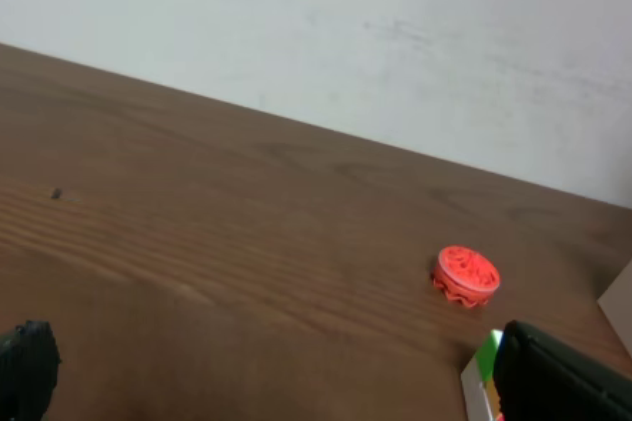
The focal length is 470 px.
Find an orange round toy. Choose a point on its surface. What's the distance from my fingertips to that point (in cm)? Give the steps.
Where the fingertips would meet: pixel (264, 346), depth ≈ 9.5 cm
Orange round toy: pixel (467, 276), depth ≈ 37.5 cm
Forward = object depth - fingertip depth = 37.5 - 9.5 = 28.0 cm
Right of the fingertips ≈ 16.2 cm
Down from the fingertips ≈ 4.2 cm
Straight-line distance = √(forward² + right² + down²) = √(28.0² + 16.2² + 4.2²) = 32.6 cm
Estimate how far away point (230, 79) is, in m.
0.596
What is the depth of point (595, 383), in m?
0.070
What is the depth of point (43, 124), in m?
0.471
